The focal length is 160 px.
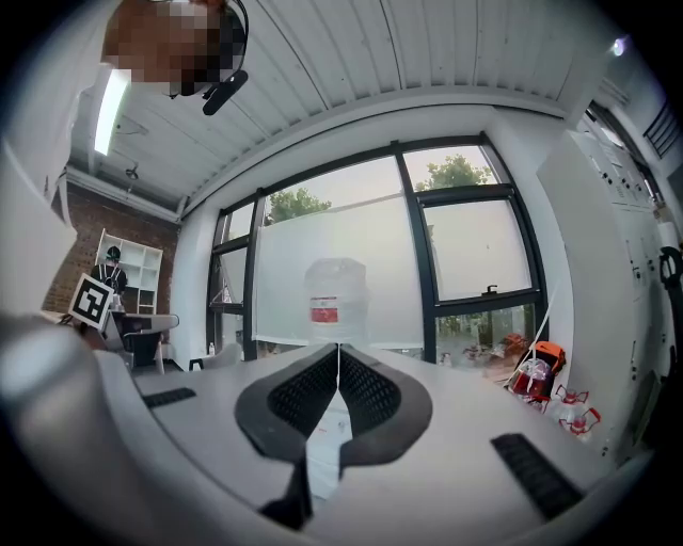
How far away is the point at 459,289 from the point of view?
941 mm

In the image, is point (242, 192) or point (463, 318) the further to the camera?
point (242, 192)

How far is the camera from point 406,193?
1128 mm

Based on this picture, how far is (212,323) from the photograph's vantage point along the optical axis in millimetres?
1845

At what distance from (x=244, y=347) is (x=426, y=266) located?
185.0 centimetres

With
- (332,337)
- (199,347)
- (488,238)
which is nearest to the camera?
(332,337)

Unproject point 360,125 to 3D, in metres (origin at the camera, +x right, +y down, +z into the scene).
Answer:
(0.157, -1.265, 1.120)

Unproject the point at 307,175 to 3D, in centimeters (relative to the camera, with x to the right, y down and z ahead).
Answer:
(-38.0, -105.3, 161.9)

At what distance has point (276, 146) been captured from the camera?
1.342 m

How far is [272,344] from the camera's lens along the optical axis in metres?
1.499

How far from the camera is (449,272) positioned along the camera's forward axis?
38.55 inches

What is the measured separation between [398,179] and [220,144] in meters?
2.012

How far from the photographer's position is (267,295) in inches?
61.72

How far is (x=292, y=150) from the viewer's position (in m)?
1.358

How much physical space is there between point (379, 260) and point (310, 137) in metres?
1.361

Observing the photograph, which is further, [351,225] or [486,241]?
[351,225]

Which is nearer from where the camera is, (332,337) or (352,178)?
(332,337)

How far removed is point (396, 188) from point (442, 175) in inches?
16.45

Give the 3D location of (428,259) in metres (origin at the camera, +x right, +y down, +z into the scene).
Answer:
(0.580, -0.070, 1.005)

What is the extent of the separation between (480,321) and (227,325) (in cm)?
274.4

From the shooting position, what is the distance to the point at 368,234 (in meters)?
1.269

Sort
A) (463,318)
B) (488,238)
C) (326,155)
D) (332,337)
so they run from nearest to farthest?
(332,337) → (488,238) → (463,318) → (326,155)

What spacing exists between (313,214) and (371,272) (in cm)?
81.3
